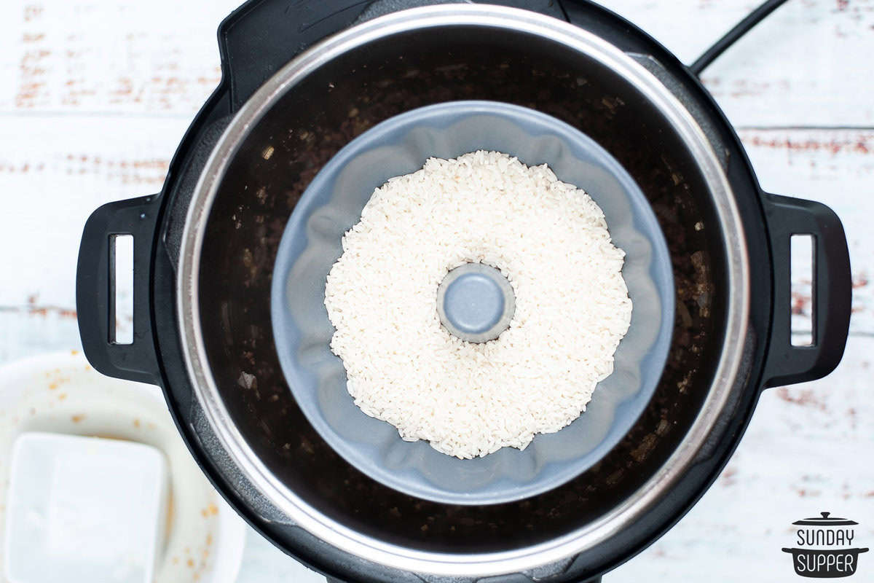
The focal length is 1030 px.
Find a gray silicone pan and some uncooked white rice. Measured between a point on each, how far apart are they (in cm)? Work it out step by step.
Gray silicone pan: at (344, 210), depth ≈ 51.0 cm
Uncooked white rice: at (540, 321), depth ≈ 49.7 cm
Gap across the image ≈ 11.0 cm
Depth gap = 51.0 - 49.7 = 1.3 cm
Total distance = √(gap across the image² + depth gap²) = √(11.0² + 1.3²) = 11.1 cm
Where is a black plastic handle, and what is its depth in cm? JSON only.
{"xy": [822, 290], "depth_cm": 42.7}
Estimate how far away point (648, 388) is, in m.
0.489
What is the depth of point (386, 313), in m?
0.500
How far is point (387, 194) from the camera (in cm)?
50.4
